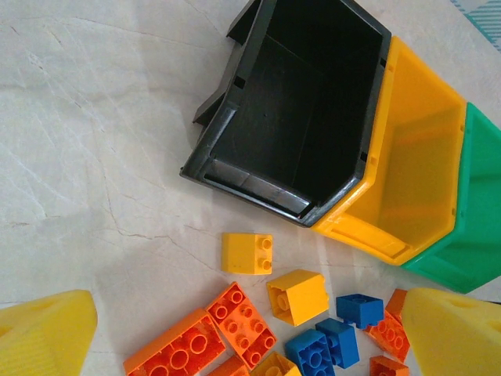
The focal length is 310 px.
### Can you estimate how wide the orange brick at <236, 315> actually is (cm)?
3

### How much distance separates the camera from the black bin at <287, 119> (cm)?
30

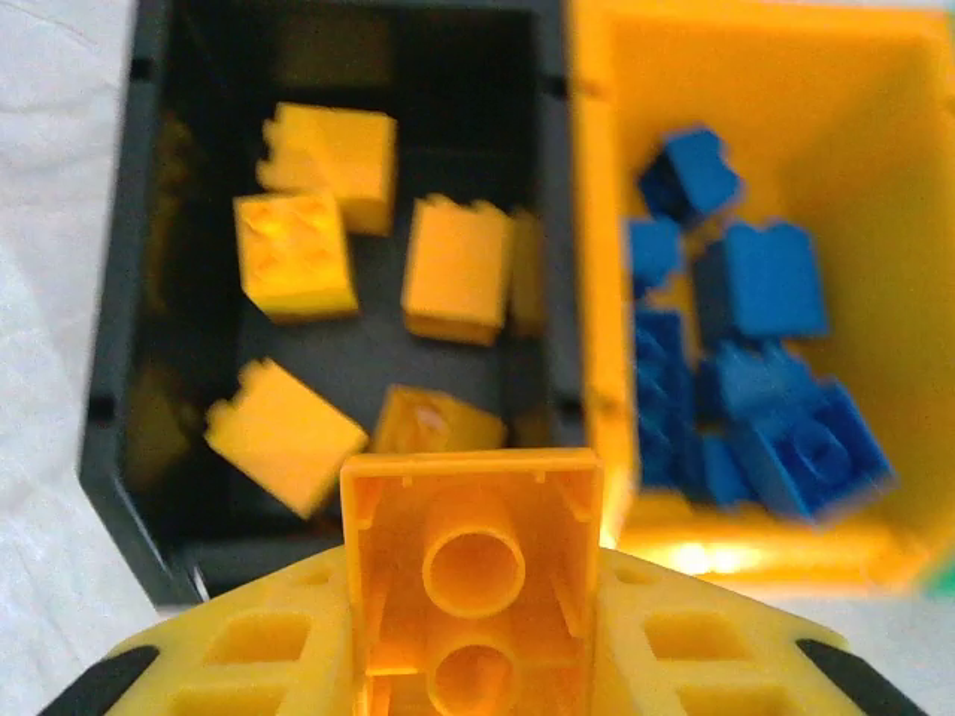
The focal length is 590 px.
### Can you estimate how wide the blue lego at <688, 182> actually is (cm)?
3

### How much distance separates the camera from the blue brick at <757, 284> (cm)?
20

